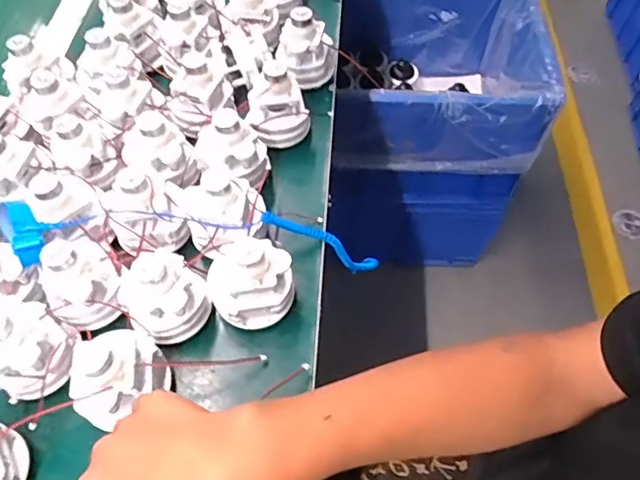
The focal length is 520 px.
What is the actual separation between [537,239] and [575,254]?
0.375 feet

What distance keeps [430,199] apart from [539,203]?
1.500ft

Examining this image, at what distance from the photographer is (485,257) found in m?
1.409

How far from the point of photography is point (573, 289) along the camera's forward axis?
1.440 metres

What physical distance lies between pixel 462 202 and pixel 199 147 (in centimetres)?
75.8

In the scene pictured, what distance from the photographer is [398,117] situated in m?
0.906

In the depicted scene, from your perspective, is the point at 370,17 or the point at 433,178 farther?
the point at 370,17

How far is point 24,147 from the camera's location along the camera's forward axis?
1.609 feet

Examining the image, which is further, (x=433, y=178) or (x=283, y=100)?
(x=433, y=178)

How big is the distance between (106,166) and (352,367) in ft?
3.683

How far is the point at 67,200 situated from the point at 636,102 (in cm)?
178.5

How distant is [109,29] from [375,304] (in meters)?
1.025

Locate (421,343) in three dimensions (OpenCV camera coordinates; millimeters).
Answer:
(306, 313, 1554)

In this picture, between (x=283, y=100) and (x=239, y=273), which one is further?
(x=283, y=100)

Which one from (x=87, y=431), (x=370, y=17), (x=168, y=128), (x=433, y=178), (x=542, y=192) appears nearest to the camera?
(x=87, y=431)

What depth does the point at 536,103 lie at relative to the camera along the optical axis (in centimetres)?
88.5

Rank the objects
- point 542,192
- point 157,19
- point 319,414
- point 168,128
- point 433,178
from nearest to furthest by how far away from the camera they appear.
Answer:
1. point 319,414
2. point 168,128
3. point 157,19
4. point 433,178
5. point 542,192

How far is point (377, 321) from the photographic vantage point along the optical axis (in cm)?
146.5

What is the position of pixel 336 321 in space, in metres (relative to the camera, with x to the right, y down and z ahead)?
(0.046, 0.228, 1.432)

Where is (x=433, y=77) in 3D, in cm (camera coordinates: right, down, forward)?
(29.5, -42.4, 134.5)

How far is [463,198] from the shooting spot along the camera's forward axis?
1120mm

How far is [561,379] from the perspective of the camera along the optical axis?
0.330m

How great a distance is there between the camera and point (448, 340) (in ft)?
5.128
